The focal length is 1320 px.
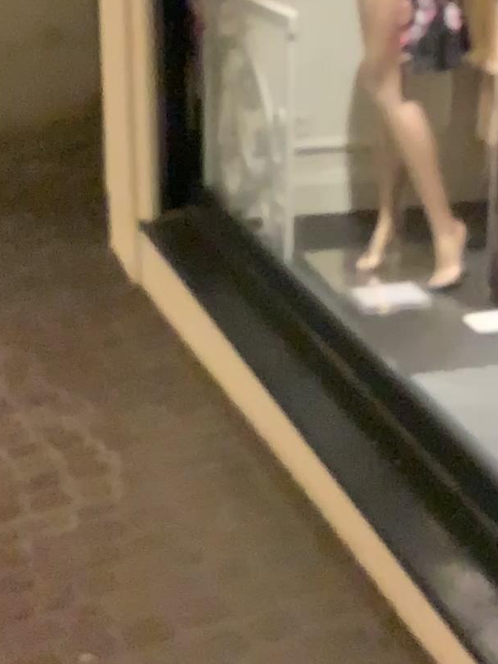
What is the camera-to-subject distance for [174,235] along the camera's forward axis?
443 cm

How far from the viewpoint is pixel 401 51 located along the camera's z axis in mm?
3714

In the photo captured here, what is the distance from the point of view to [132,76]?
14.8 ft

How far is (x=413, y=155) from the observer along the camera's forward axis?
3855mm

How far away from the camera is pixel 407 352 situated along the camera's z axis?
341 centimetres

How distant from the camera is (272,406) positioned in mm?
3318

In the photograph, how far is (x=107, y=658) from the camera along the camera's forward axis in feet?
8.08

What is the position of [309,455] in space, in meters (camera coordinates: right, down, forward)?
(0.14, 0.28, 3.05)

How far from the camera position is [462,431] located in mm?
2828

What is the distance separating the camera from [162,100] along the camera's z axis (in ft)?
14.7
